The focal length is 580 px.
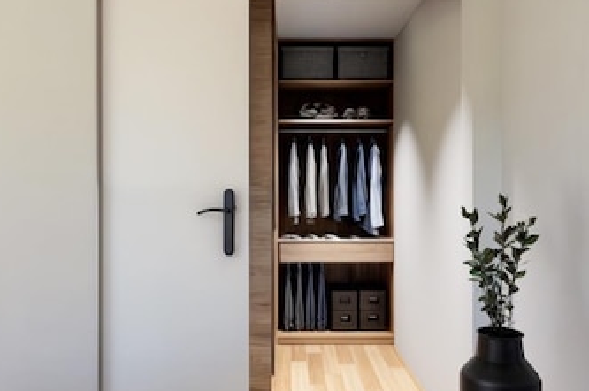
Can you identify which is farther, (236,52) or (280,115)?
(280,115)

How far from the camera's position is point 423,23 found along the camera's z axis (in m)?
3.50

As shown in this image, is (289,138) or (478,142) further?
(289,138)

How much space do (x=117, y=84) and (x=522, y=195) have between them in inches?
63.5

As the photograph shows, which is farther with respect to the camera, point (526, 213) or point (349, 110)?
point (349, 110)

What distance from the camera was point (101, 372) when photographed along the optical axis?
233 centimetres

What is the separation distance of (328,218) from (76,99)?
2836 millimetres

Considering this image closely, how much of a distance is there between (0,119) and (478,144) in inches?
74.3

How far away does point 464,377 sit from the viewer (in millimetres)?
1292

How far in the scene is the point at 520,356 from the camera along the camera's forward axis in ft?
4.15

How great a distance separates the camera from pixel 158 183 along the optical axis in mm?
2326

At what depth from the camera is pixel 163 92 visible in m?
2.32

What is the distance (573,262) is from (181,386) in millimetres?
1537

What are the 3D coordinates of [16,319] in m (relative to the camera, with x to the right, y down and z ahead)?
(-1.10, 0.49, 2.28)

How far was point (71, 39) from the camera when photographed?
7.42ft

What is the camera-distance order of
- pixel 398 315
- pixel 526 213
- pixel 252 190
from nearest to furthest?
pixel 526 213, pixel 252 190, pixel 398 315

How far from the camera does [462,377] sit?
4.27ft

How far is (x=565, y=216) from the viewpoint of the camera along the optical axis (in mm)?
1757

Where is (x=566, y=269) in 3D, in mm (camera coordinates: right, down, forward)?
(810, 220, 1745)

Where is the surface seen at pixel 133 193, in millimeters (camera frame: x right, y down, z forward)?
(-650, -8, 2323)

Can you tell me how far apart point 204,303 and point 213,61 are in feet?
3.22

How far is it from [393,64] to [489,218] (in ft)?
8.05

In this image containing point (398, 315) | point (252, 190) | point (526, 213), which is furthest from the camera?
point (398, 315)
